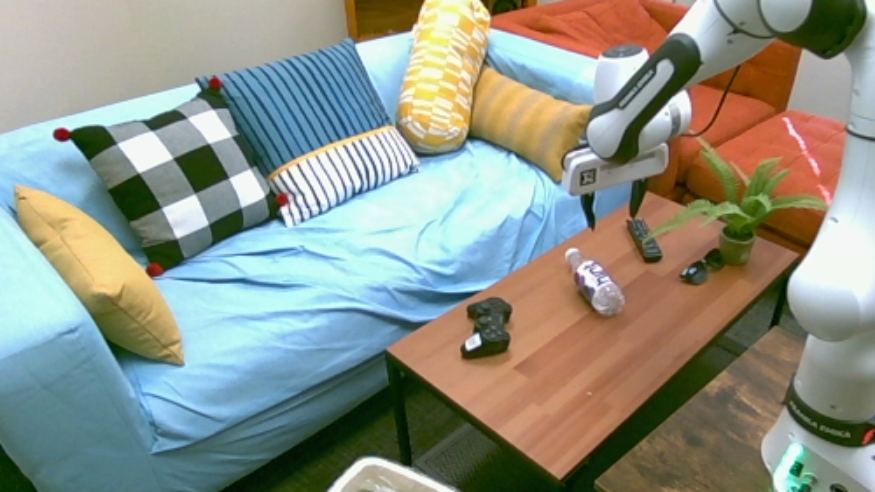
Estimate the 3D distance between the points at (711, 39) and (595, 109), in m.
0.215
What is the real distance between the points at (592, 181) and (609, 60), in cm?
22.3
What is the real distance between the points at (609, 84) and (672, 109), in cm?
11.4
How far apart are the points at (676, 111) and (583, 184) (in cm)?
23.0
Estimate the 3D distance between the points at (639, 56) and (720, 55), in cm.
22.2
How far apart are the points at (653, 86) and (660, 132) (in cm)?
12.8
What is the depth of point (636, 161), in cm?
123.7
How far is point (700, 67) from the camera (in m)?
0.889
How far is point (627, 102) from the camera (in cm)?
97.5
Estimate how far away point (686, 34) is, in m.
0.882
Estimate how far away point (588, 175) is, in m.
1.217
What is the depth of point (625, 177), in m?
1.251
